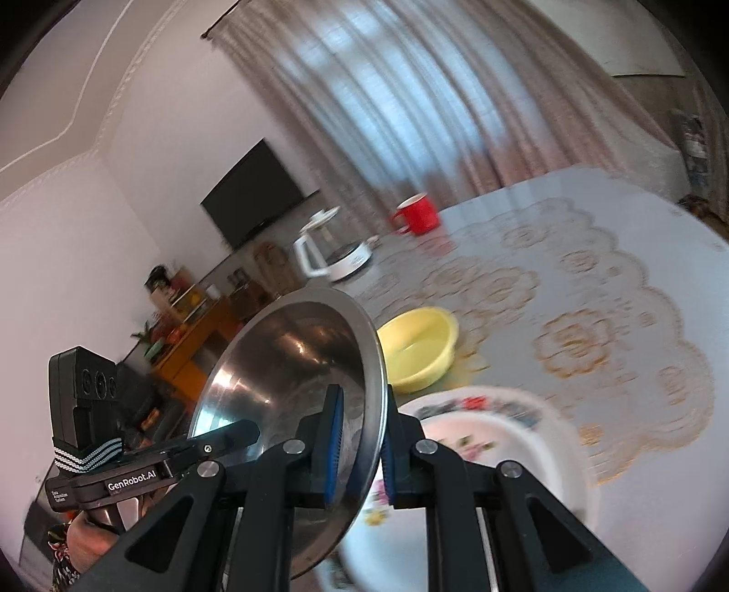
* **the flowered plate near (492, 437) ↔ the yellow bowl near (419, 346) distance (feet):** 0.6
* **the flowered plate near (492, 437) or the yellow bowl near (419, 346) nearer camera:** flowered plate
* **distance from camera to pixel (141, 415) (feet):** 6.6
* **camera-nearest of pixel (172, 193) and pixel (393, 226):** pixel (393, 226)
* **pixel (310, 356)/pixel (507, 181) farther from lens:** pixel (507, 181)
* **camera depth of pixel (218, 294) (feet):** 9.8
* **camera-to-pixel (505, 138) distance (feet):** 4.1
* **pixel (172, 193) distance from pixel (218, 294) (feet):** 4.3
